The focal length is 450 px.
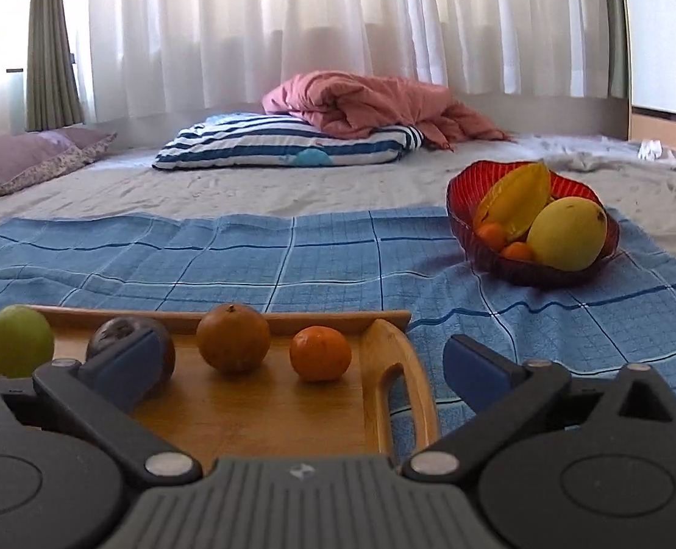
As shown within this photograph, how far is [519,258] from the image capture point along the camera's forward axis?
44.5 centimetres

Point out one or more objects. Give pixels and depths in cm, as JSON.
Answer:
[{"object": "red bowl", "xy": [468, 201], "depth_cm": 53.6}, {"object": "small orange", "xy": [319, 353], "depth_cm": 30.0}]

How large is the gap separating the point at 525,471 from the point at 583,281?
449 millimetres

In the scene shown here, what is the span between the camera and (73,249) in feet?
1.829

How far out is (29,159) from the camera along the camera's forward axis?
1.175 m

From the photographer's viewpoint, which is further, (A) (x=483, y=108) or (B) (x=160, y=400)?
(A) (x=483, y=108)

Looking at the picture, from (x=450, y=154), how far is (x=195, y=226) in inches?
31.80

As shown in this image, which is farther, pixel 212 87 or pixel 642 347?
pixel 212 87

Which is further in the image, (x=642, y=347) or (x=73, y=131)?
(x=73, y=131)

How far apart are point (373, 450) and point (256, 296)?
24.5 cm

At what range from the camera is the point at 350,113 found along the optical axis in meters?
1.095

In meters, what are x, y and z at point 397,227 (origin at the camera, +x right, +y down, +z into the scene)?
(0.079, -0.062, 0.604)

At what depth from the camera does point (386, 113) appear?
1.114 metres

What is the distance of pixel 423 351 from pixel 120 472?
0.306m

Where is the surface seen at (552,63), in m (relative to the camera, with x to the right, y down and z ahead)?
(0.843, -0.781, 1.472)

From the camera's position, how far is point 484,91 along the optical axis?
1.530 metres

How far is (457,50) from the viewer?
4.849 ft

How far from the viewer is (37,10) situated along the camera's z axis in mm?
1236
